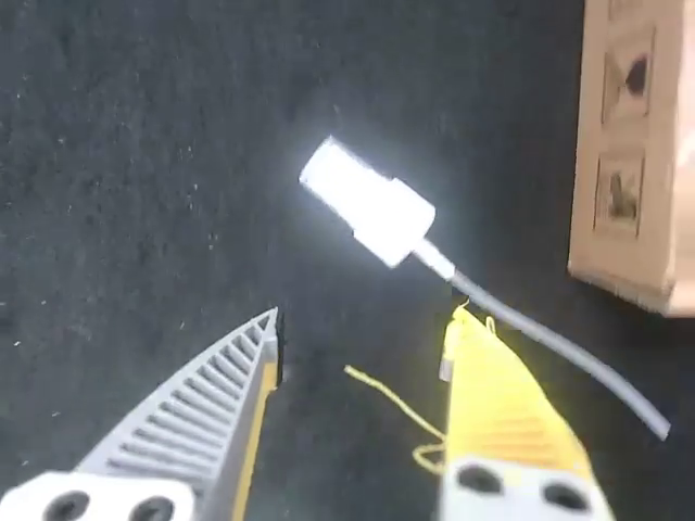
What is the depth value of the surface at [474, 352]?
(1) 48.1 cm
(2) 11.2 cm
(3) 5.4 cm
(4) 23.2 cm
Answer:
2
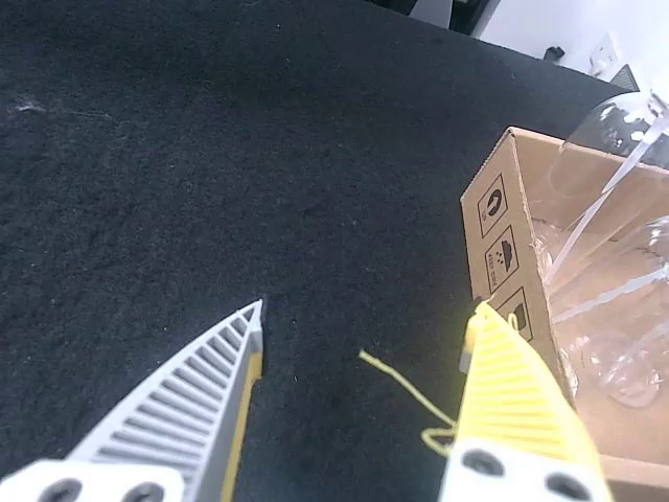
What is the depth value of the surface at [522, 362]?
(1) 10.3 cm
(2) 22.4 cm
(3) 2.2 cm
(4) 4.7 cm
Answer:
1
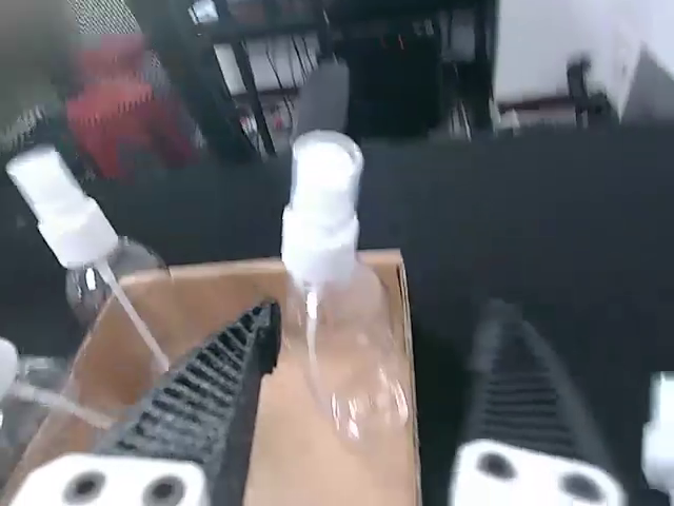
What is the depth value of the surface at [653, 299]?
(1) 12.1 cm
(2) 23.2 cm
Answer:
2
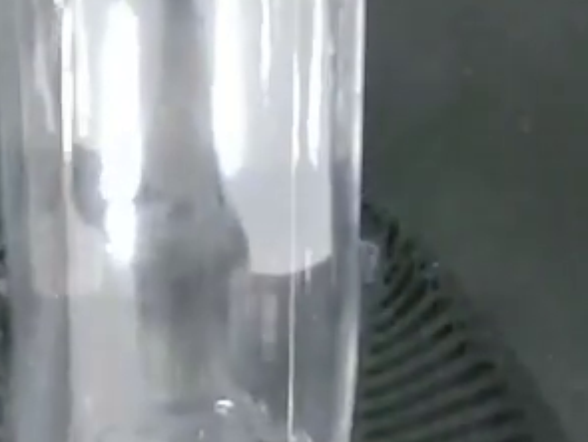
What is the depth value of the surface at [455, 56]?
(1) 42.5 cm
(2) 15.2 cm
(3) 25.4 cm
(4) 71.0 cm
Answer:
2
